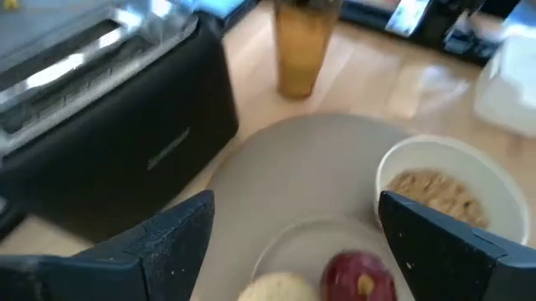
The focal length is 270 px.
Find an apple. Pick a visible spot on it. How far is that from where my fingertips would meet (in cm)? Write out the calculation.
Where the fingertips would meet: at (295, 200), depth ~ 11.0 cm
Apple: at (358, 280), depth ~ 23.3 cm
Forward = object depth - fingertip depth = 23.3 - 11.0 = 12.3 cm
Right of the fingertips ~ 6.5 cm
Down from the fingertips ~ 9.1 cm
Total distance = sqrt(forward**2 + right**2 + down**2) = sqrt(12.3**2 + 6.5**2 + 9.1**2) = 16.6 cm
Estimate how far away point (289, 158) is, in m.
0.39
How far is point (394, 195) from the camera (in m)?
0.10
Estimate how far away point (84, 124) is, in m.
0.20
